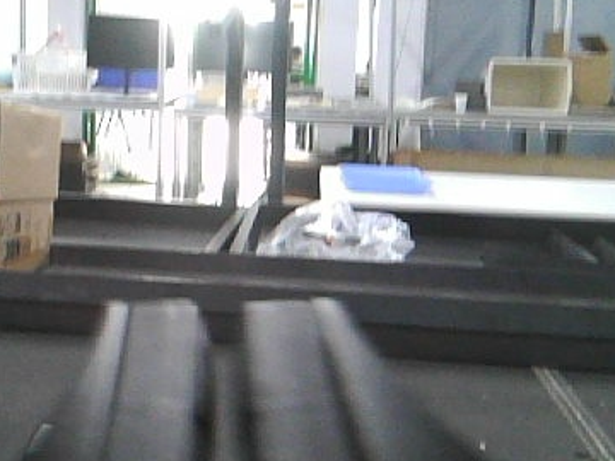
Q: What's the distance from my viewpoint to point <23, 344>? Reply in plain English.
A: Estimated at 3.4 ft.
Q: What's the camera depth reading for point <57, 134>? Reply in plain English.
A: Somewhere near 4.2 ft.
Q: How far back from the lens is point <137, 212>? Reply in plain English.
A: Estimated at 6.8 ft.
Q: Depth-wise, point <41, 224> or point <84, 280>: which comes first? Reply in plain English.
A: Point <84, 280> sits closer.
